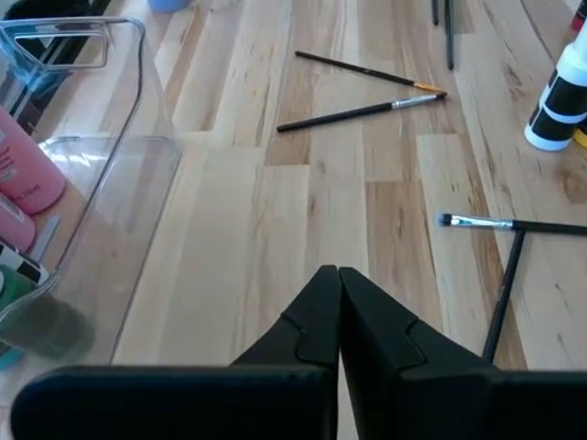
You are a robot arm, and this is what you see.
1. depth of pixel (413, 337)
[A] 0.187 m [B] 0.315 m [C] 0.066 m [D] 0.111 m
[C] 0.066 m
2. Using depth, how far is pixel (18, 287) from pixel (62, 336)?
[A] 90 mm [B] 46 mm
[B] 46 mm
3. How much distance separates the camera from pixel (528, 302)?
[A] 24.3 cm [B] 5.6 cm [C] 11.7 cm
[A] 24.3 cm
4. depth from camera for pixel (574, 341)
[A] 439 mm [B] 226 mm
[B] 226 mm
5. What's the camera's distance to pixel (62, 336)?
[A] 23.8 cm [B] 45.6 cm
[A] 23.8 cm
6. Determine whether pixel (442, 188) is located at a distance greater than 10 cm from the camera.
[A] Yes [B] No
[A] Yes
